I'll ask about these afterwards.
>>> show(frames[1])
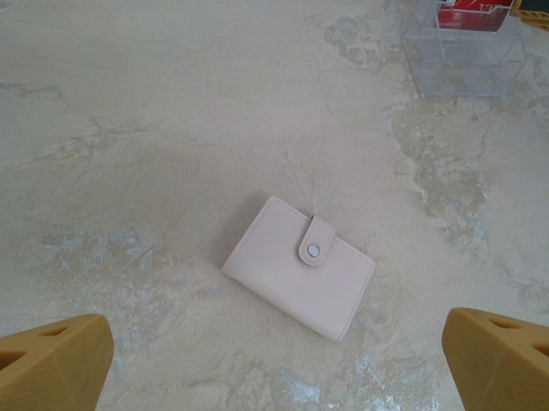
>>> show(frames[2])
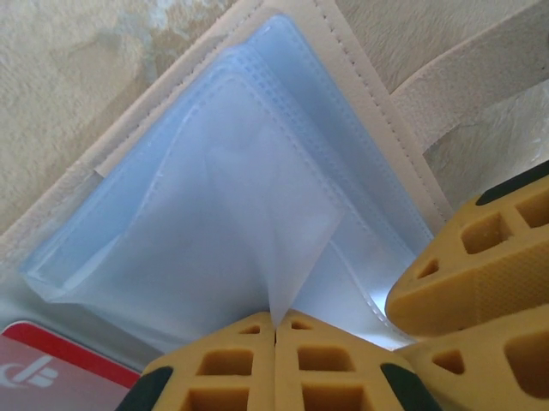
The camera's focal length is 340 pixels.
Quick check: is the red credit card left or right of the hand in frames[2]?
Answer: Left
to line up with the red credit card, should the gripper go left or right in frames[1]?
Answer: Right
